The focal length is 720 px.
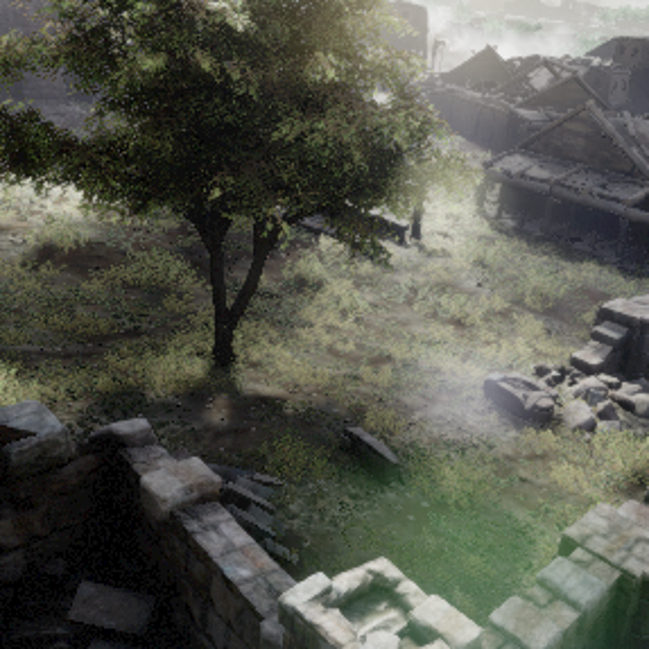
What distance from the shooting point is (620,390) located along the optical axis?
59.9 ft

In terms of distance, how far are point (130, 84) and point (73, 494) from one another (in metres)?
6.29

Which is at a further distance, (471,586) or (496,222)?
(496,222)

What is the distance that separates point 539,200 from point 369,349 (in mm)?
21674

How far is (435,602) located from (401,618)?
35 cm

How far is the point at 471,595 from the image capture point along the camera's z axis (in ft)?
37.5

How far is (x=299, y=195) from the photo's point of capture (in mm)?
14443

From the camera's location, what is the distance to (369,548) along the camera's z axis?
12.1 m

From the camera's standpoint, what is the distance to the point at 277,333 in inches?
758

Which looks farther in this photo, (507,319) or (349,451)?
(507,319)

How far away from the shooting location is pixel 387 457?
13.7 m

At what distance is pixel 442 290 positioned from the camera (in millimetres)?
23969

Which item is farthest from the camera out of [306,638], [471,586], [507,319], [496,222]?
[496,222]

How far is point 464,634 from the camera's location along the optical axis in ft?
22.1

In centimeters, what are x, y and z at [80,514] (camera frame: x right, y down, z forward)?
(-291, 233, 993)

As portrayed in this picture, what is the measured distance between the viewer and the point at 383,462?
13.7 m

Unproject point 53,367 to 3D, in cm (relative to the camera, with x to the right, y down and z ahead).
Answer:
(-529, 80, 1607)

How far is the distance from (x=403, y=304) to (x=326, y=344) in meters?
4.37

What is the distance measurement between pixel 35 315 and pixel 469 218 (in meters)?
23.6

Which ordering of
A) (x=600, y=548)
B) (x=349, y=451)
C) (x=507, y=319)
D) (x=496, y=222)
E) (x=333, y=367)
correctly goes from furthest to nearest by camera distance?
1. (x=496, y=222)
2. (x=507, y=319)
3. (x=333, y=367)
4. (x=349, y=451)
5. (x=600, y=548)

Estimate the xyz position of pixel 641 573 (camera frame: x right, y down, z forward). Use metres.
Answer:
(4.58, 3.58, 10.00)

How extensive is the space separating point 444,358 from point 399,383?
2.20m

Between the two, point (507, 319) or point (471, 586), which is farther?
point (507, 319)
